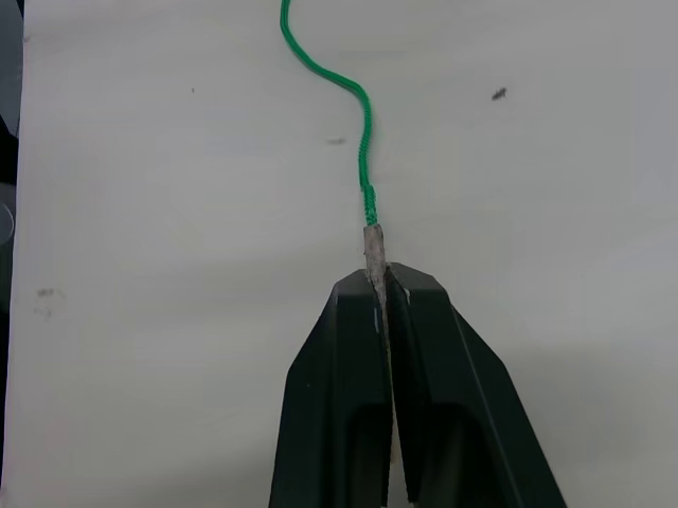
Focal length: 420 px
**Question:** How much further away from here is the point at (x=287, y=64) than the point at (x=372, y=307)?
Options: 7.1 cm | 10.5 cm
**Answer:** 7.1 cm

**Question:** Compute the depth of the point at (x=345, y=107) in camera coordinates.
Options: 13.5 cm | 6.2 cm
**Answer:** 13.5 cm

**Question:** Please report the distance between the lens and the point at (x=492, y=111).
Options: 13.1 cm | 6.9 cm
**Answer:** 13.1 cm

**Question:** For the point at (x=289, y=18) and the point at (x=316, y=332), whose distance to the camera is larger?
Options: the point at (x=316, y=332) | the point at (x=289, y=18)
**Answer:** the point at (x=289, y=18)

